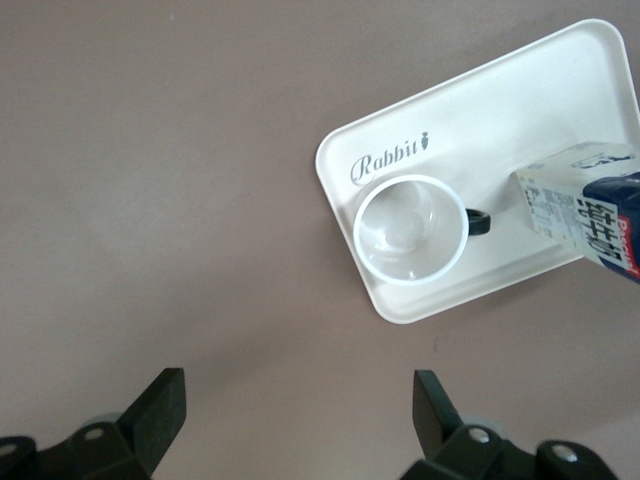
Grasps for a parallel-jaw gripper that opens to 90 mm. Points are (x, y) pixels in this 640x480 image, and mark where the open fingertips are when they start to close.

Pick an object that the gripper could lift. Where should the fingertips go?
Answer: [[428, 204], [455, 181]]

